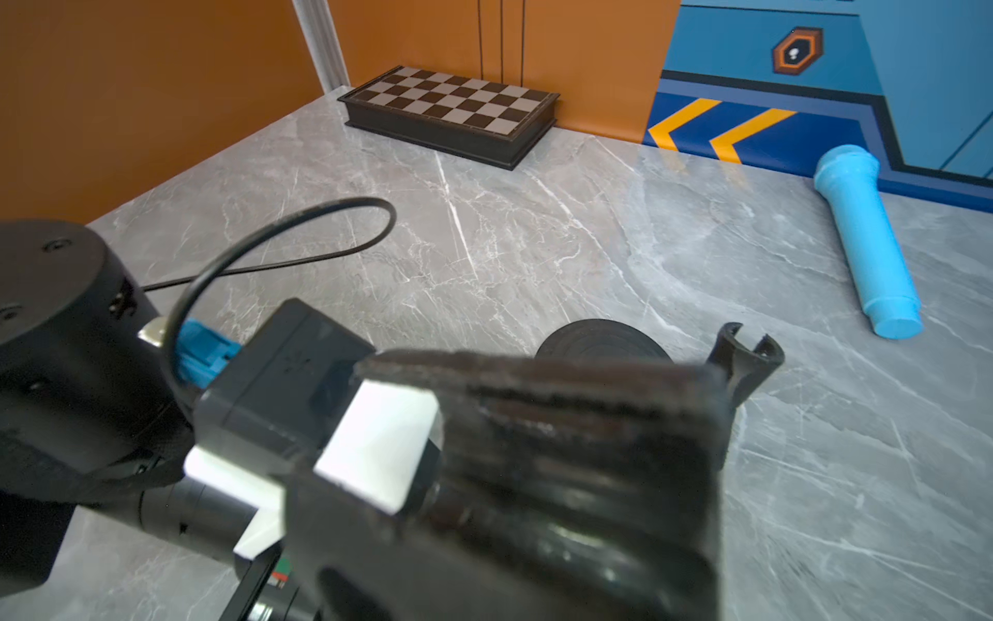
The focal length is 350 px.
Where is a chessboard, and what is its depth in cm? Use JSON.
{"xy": [470, 117], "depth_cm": 48.7}
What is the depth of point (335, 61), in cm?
69.4
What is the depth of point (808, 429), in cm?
24.3
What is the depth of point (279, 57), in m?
0.620
